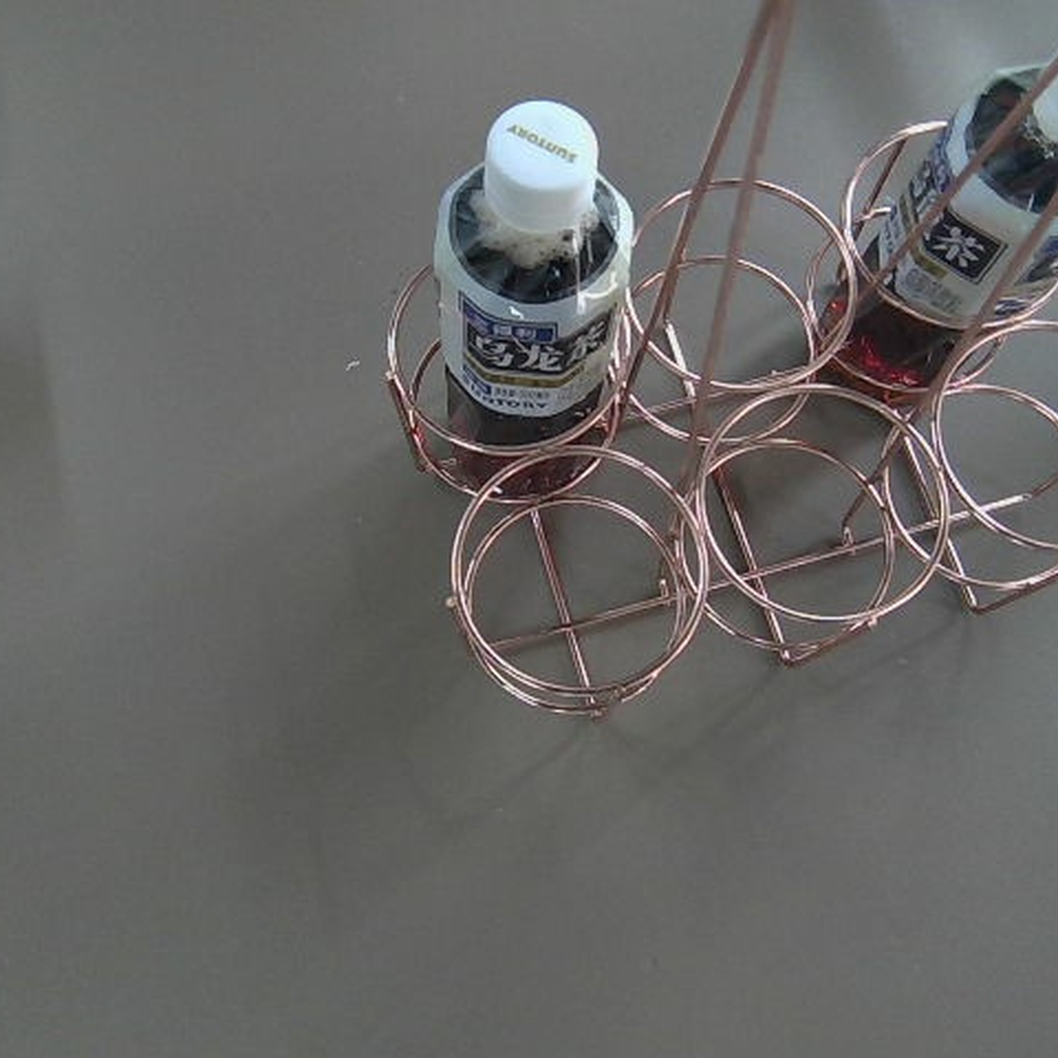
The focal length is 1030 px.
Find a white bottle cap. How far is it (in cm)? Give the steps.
Pixel: (541, 153)
Endpoints: (541, 102), (541, 230)
Apparent span = 230 − 102 = 128 px
Real span ≈ 3.3 cm
Distance = focal length × real span / apparent span = 1030 × 3.3 / 128 = 26.6 cm
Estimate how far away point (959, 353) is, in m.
0.376
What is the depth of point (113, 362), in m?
0.489
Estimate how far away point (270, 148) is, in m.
0.521
